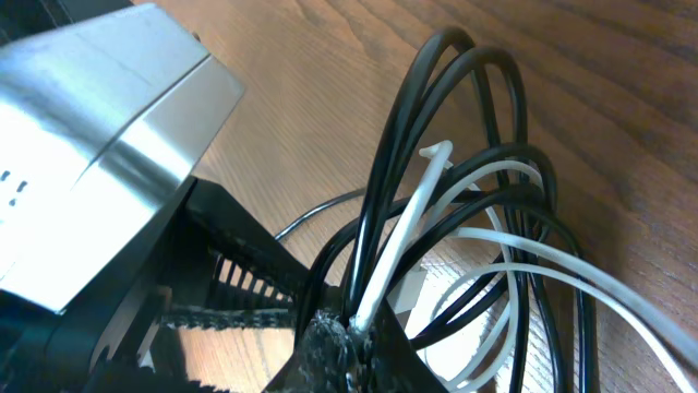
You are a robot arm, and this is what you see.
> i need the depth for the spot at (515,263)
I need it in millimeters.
About 145 millimeters.
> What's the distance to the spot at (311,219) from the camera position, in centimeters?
About 26.6 centimeters.
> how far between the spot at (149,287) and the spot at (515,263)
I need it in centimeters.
About 13.5 centimeters.
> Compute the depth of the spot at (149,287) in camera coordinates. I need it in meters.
About 0.107 meters.
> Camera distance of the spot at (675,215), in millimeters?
About 127 millimeters.
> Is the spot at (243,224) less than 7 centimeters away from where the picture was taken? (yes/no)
No.
